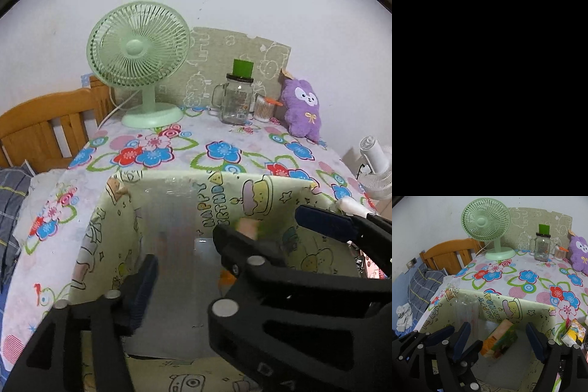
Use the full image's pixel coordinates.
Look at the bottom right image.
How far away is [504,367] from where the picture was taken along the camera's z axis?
135mm

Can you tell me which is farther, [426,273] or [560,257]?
[426,273]

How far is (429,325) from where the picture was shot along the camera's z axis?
0.138 metres

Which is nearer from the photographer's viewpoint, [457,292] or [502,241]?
[457,292]

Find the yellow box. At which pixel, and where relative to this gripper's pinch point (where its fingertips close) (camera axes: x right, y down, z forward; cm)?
[536,308], offset (5.5, -2.3, -0.6)

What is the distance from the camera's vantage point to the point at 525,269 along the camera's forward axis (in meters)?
0.357

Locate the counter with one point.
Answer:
(536,286)

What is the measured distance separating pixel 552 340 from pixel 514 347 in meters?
0.115

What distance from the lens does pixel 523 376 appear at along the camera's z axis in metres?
0.114

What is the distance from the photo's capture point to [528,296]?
256 millimetres

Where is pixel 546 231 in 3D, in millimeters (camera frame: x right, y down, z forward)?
(241, -286, 286)

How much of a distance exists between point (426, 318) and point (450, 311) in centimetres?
18.0

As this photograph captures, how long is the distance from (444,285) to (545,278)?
21.95 inches

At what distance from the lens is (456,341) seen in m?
0.073

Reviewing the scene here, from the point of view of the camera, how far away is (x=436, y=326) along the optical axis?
0.495ft

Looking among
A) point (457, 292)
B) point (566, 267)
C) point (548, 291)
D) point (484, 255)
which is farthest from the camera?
point (484, 255)

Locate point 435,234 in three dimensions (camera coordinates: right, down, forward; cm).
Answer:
(-54.2, -58.2, 65.7)

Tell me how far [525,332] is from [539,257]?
0.372 m

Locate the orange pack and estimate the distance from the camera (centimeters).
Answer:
(500, 340), 13.2 centimeters

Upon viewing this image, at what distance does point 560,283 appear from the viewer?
0.875ft
